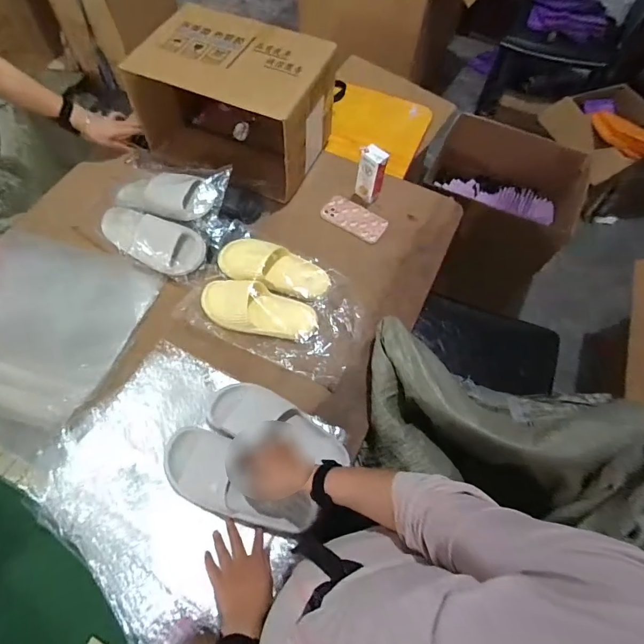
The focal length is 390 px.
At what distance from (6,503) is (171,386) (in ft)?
1.032

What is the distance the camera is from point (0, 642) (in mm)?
578

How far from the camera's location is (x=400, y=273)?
3.025 ft

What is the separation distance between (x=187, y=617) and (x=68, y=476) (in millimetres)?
296

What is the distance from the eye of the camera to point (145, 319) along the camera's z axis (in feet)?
2.674

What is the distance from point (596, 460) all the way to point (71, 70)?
8.525 ft

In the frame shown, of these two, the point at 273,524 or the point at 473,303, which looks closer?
the point at 273,524

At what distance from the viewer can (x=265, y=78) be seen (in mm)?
799

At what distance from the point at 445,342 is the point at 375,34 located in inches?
56.91

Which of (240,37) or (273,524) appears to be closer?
(273,524)

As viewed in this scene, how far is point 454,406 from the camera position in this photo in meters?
0.687

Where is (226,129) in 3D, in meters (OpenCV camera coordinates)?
(-0.257, -0.519, 1.052)

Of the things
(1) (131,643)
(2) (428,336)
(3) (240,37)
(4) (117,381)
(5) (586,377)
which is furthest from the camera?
(5) (586,377)

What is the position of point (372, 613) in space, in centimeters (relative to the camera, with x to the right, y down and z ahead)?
(3.7, 21.1, 28.3)

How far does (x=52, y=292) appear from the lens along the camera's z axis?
2.905ft

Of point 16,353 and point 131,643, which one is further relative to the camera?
point 16,353

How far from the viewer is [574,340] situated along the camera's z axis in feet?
5.068

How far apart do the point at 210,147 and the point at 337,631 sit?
3.533 ft

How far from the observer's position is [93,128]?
37.54 inches

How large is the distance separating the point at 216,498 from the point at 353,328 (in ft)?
1.297

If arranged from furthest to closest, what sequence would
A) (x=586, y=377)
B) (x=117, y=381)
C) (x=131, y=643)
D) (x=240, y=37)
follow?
(x=586, y=377), (x=240, y=37), (x=117, y=381), (x=131, y=643)

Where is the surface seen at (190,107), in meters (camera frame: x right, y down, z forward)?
(-0.345, -0.561, 1.021)

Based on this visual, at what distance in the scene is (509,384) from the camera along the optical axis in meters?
1.058
